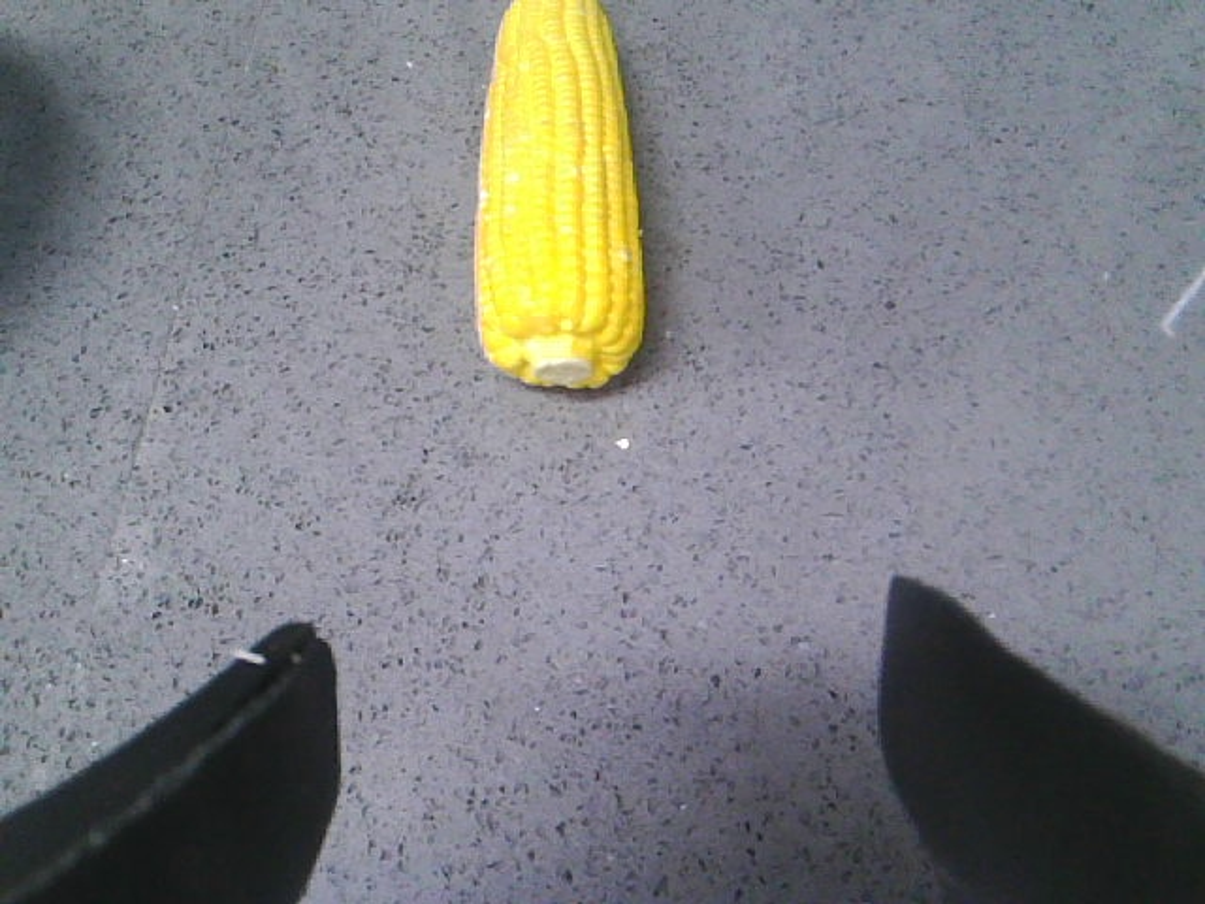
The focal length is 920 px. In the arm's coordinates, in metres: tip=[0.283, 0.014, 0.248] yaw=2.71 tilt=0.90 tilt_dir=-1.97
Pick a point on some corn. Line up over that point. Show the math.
Corn: at (558, 215)
Where the gripper would land: (640, 836)
Gap right in the picture ≈ -0.018 m
Gap up in the picture ≈ 0.161 m
Picture right, in the arm's axes = (cos(yaw), sin(yaw)) = (cos(2.71), sin(2.71)) = (-0.908, 0.418)
Picture up, in the arm's axes = (-sin(yaw), cos(yaw)) = (-0.418, -0.908)
Move = gap right × picture right + gap up × picture up = -0.018 × (-0.908, 0.418) + 0.161 × (-0.418, -0.908) = (-0.051, -0.154) m
Goal = tip + move = (0.283, 0.014) + (-0.051, -0.154) = (0.232, -0.140) m
Distance to move = √((-0.051)² + (-0.154)²) = 0.162 m
Lined up before moving (within 0.02 m)? 0.162 ≥ 0.02, so no
